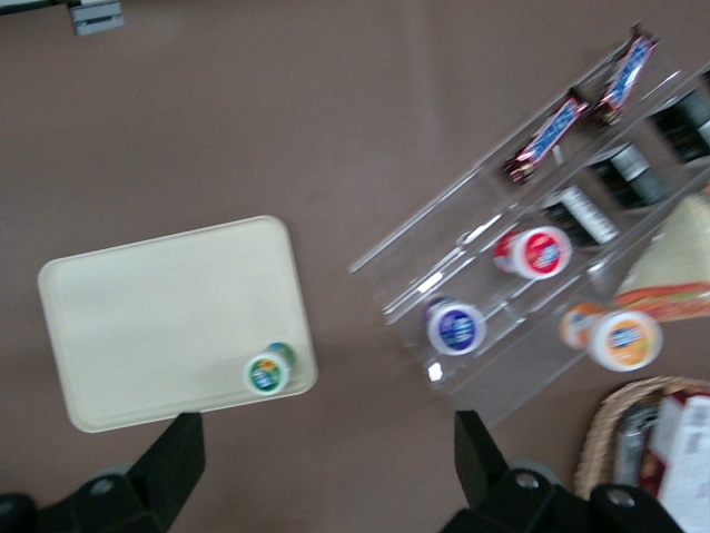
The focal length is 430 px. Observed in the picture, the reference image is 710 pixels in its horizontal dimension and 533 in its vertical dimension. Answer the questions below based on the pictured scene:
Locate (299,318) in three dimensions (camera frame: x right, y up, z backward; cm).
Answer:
(-8.1, -7.7, -63.1)

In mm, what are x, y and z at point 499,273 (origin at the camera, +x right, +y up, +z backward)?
(206, -10, -612)

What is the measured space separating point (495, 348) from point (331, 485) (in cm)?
32.2

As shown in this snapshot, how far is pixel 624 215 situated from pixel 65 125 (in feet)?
2.597

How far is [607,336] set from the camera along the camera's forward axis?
39.0 cm

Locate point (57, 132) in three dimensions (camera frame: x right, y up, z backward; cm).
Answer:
(-43.9, 19.7, -63.1)

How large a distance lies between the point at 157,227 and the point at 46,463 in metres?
0.406

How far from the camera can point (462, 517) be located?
77 mm

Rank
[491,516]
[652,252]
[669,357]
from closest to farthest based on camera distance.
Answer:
1. [491,516]
2. [652,252]
3. [669,357]

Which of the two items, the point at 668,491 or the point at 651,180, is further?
the point at 668,491

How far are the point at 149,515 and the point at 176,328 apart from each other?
60.1cm

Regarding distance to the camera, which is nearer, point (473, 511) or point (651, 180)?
point (473, 511)

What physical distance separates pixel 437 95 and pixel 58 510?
619mm

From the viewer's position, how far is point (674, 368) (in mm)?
614

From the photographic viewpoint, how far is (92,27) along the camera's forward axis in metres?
0.622

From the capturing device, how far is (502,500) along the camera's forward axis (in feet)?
0.292

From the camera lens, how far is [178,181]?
628 millimetres

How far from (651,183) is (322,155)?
1.348 feet

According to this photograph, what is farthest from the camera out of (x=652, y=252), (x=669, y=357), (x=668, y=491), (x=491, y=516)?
(x=669, y=357)

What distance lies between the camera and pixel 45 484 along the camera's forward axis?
26.01 inches

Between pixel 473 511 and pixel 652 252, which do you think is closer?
pixel 473 511

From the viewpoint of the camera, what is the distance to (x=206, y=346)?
638 mm

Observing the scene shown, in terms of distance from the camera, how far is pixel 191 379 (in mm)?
642
